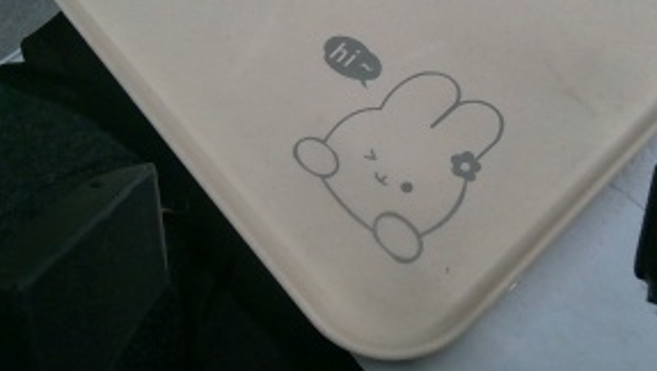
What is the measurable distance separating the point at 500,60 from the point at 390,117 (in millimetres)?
53

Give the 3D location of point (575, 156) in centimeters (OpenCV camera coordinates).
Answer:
(9.3, -1.1, 18.1)

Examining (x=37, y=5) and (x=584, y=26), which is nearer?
(x=584, y=26)

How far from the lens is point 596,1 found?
207 mm

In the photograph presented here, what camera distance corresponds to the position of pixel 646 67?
0.622 feet

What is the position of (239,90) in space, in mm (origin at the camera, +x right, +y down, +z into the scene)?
(-40, -43, 226)

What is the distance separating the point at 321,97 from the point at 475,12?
8.0cm

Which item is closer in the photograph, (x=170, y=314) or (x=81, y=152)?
(x=170, y=314)

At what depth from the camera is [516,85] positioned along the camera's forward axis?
0.198 meters

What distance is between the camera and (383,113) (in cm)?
20.5

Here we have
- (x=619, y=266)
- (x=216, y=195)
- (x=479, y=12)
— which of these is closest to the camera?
(x=619, y=266)

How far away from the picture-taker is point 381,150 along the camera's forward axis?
198mm

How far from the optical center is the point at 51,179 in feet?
0.784

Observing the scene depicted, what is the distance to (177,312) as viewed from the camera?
0.204m

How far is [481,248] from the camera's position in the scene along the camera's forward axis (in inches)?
6.85

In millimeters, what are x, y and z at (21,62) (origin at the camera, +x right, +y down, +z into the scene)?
(-223, -90, 366)

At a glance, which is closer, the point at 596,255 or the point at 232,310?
the point at 596,255

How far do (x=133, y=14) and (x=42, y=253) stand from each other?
230 mm

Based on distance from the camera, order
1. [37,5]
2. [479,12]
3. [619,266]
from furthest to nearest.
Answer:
1. [37,5]
2. [479,12]
3. [619,266]

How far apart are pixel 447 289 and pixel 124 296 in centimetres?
11.7

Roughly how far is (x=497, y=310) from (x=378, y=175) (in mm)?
65

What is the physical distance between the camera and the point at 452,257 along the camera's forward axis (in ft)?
0.574

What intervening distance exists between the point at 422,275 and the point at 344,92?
86 mm
